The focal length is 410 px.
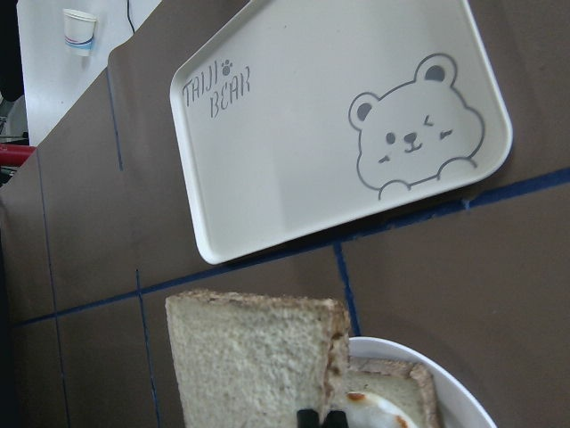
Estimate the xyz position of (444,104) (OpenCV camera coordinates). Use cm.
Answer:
(12.4, -8.4, 32.3)

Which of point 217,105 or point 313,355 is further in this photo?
point 217,105

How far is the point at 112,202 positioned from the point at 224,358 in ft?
2.044

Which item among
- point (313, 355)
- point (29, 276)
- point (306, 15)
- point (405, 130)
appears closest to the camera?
point (313, 355)

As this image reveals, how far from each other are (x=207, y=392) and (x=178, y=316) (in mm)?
36

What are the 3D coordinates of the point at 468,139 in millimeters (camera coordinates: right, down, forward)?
(137, -55, 311)

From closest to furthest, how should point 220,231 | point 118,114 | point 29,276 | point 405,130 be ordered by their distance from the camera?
point 405,130 < point 220,231 < point 118,114 < point 29,276

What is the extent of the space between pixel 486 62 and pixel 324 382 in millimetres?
263

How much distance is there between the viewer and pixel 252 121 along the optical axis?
0.474 metres

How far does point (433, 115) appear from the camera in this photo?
32.9cm

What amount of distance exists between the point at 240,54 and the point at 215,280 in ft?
0.912

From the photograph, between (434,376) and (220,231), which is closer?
(434,376)

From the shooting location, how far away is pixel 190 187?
54.7 centimetres

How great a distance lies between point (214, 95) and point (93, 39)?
0.673 meters

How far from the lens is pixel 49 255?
0.949 metres

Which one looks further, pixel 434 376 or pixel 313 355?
pixel 434 376

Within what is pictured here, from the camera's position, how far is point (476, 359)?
1.019 ft

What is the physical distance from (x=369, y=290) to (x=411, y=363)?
0.077 m

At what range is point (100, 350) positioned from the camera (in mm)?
769

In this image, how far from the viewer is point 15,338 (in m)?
1.148

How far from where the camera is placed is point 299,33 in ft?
1.389

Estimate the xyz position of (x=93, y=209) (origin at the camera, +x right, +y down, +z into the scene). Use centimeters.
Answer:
(-36.6, -0.5, 78.0)

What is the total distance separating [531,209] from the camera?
28.5cm
